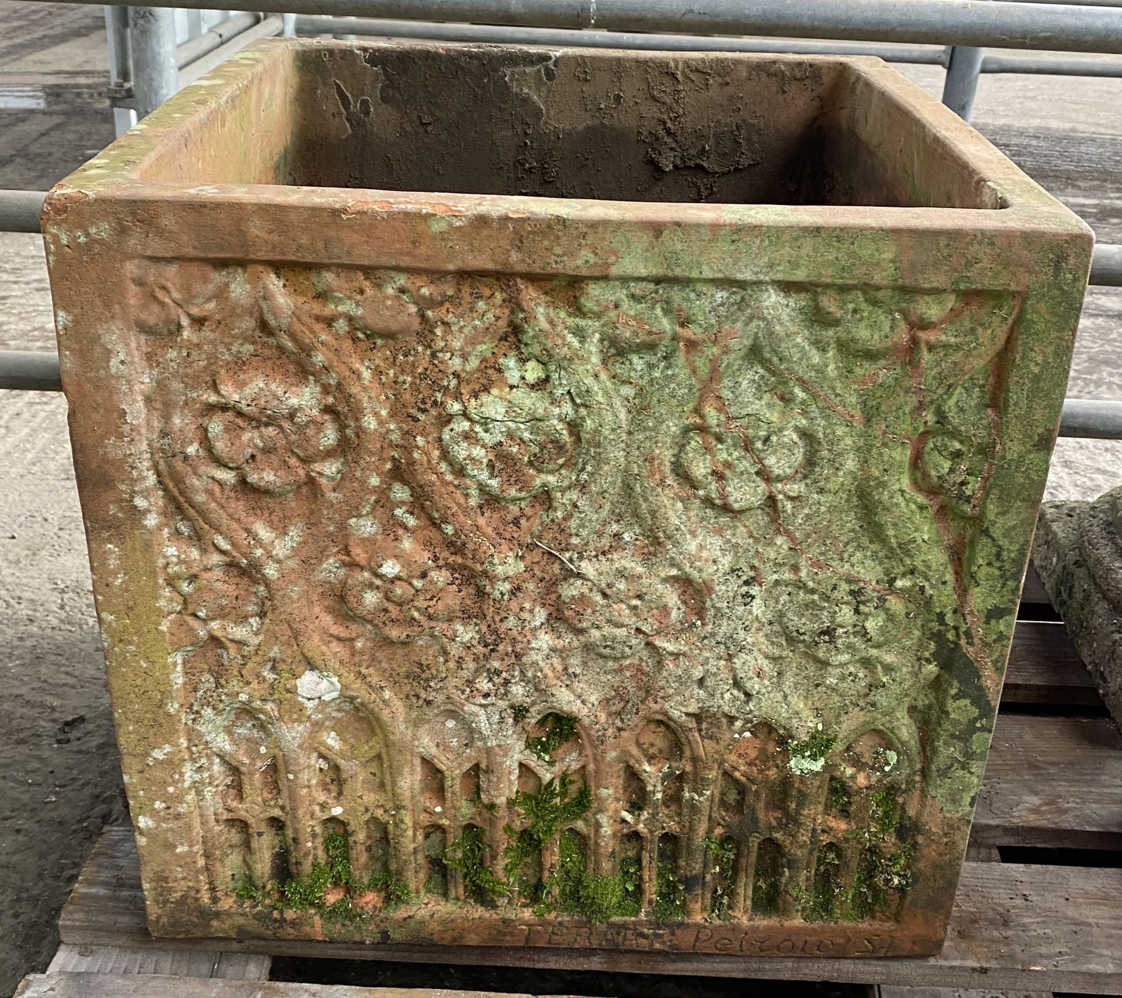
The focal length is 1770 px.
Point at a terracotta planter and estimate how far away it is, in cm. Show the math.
Pixel: (562, 489)
Endpoints: (75, 458), (1034, 520)
Size in the image = √((1034 − 75)² + (520 − 458)²) = 961 px
True size ≈ 46.0 cm
Depth = focal length × true size ÷ size in the image = 1770 × 46.0 ÷ 961 = 84.7 cm
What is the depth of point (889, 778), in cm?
88.4
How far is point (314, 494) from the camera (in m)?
0.831
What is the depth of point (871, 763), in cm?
88.3
